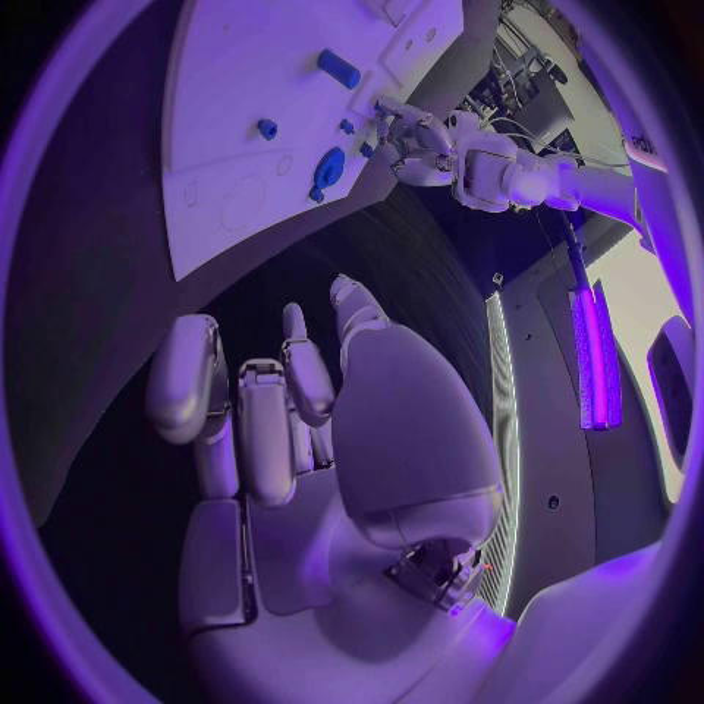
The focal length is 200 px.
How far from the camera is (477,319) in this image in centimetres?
202.3

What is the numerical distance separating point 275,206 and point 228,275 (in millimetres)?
112

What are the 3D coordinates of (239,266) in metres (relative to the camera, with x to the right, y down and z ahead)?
(-0.171, -0.110, 0.282)

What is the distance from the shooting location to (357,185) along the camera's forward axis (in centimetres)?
42.3

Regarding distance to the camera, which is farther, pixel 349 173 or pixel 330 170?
pixel 349 173

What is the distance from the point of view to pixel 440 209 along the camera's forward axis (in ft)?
7.023

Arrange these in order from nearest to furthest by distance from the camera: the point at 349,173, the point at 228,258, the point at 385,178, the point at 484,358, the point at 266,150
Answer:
the point at 266,150 → the point at 228,258 → the point at 349,173 → the point at 385,178 → the point at 484,358

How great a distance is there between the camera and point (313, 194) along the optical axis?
279 mm

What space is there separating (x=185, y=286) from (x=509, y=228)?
3.115 metres

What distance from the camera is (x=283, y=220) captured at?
0.973 ft

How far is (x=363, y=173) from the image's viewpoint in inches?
15.51

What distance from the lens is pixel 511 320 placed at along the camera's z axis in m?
1.942

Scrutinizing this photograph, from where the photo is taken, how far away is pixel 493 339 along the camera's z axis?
2034 millimetres

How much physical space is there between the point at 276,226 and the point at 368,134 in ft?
0.680

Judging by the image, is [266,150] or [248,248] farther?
[248,248]

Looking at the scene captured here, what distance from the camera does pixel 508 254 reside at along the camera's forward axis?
6.712 feet

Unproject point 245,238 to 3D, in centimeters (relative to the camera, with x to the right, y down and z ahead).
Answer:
(-13.5, -12.2, 23.1)

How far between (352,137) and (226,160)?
0.700 feet

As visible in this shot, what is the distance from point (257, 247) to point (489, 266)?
3.011 m

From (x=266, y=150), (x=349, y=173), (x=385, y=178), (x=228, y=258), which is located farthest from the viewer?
(x=385, y=178)

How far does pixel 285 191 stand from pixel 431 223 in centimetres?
258.9

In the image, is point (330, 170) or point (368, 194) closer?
point (330, 170)

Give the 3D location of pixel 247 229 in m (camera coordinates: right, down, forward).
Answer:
(-0.129, -0.128, 0.223)
